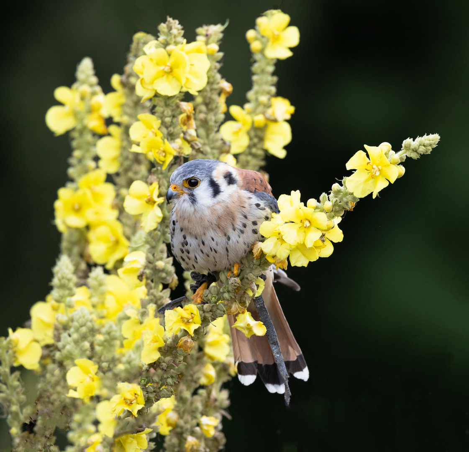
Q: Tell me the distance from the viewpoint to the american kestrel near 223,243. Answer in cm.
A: approx. 66.2 cm
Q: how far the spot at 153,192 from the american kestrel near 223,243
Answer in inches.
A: approx. 3.1 in
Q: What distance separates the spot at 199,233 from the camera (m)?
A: approx. 0.685 m
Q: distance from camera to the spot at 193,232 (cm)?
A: approx. 69.0 cm
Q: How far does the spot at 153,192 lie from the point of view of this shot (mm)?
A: approx. 616 mm
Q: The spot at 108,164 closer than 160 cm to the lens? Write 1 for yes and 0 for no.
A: 1
